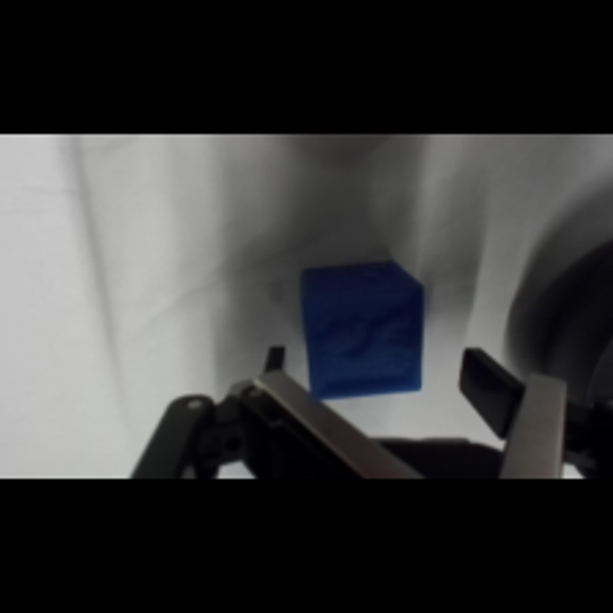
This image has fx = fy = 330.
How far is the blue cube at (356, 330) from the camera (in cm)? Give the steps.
Actual span: about 5.4 cm
Opposite edges: (308, 335), (422, 324)
Apparent span = sqrt((422 - 308)^2 + (335 - 324)^2) = 115 px
Distance = focal length * actual span / apparent span = 330 * 5.4 / 115 = 15.5 cm
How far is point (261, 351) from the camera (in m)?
0.211
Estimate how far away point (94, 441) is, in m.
0.232
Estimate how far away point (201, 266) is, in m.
0.192
